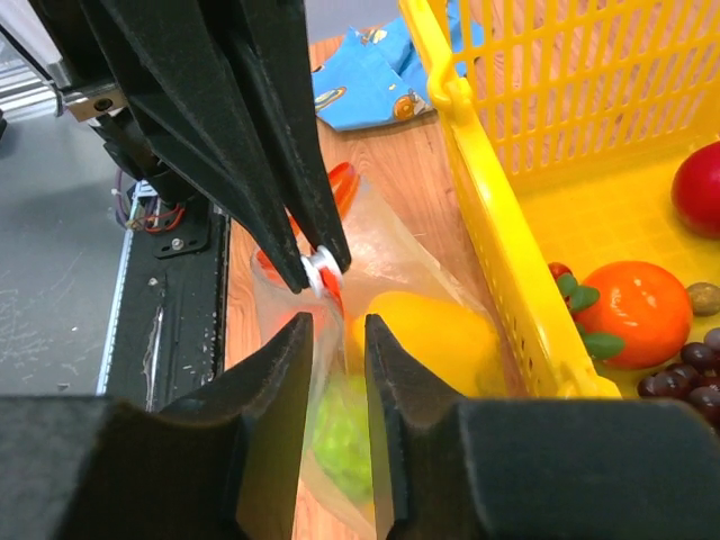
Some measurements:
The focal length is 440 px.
The gap from the gripper tips to the red apple at (695,186) is around 368 mm.
Straight-line range from the fingertips to the orange at (644,306): 273 mm.
